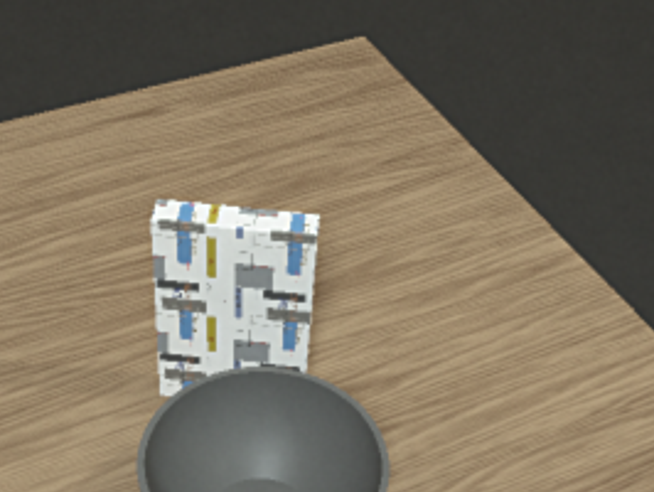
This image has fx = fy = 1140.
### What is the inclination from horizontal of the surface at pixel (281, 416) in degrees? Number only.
62

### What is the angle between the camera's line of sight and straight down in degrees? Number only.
49

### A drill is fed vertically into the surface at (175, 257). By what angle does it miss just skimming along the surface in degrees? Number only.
0

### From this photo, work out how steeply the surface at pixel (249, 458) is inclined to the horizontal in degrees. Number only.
44

